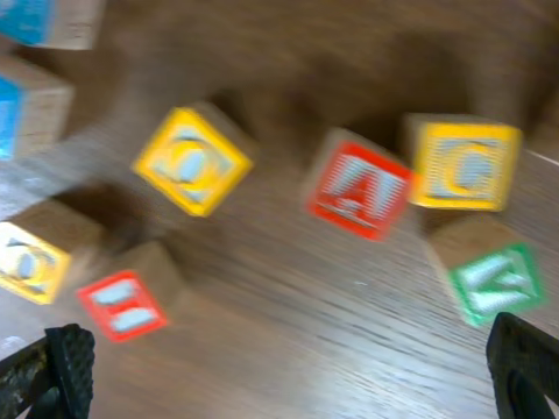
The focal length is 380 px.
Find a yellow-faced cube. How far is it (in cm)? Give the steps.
Pixel: (41, 243)
Edge pixels: (14, 291), (62, 203)
Apparent span = √((62 − 14)² + (291 − 203)²) = 100 px
Physical span ≈ 4.3 cm
Depth = focal length × physical span / apparent span = 380 × 4.3 / 100 = 16.3 cm
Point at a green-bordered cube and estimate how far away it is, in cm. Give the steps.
Pixel: (481, 254)
Edge pixels: (447, 283), (530, 250)
Apparent span = √((530 − 447)² + (283 − 250)²) = 89 px
Physical span ≈ 3.2 cm
Depth = focal length × physical span / apparent span = 380 × 3.2 / 89 = 13.7 cm
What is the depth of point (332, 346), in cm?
19.8
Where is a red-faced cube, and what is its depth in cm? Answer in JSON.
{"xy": [360, 180], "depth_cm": 13.5}
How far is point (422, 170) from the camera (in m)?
0.13
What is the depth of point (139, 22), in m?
0.15
